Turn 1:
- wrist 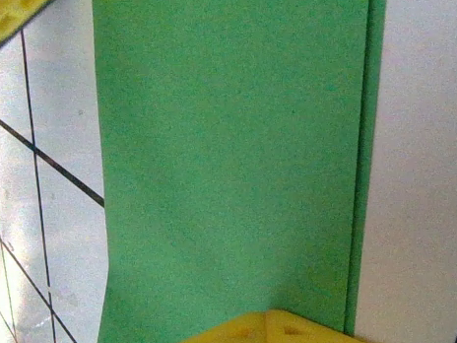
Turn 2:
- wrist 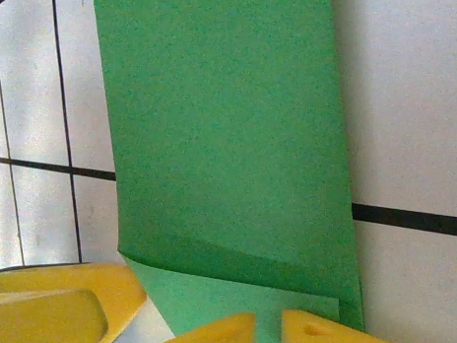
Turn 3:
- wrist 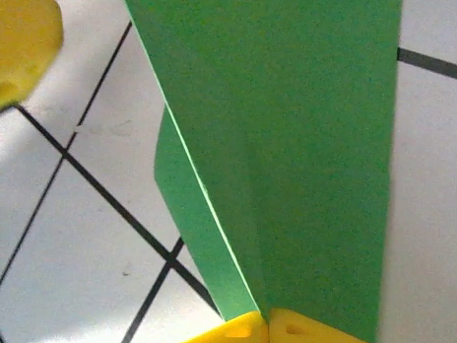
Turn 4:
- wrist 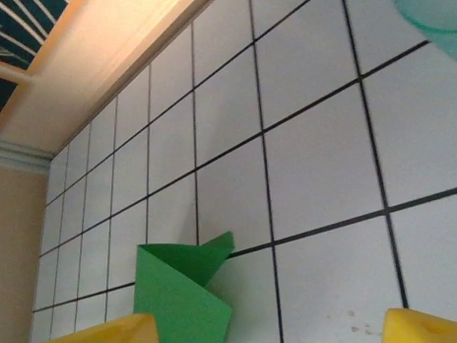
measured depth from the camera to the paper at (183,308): 31.6 cm.
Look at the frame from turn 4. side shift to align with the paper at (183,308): Left: 6.4 cm.
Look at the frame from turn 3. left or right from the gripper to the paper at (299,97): Right.
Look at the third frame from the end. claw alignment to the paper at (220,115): Left: 1.4 cm and up: 4.0 cm.
